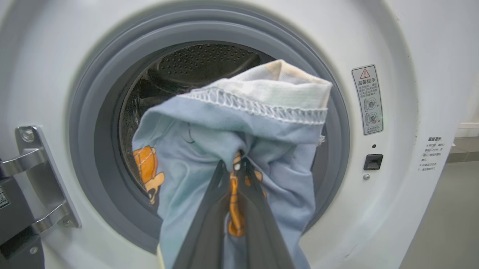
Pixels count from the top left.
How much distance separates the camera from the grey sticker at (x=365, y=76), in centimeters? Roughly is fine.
19 cm
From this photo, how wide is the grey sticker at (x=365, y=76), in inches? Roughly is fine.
1 in
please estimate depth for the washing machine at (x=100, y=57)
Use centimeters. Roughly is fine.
17 cm
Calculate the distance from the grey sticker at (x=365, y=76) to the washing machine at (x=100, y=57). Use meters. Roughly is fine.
0.27 m
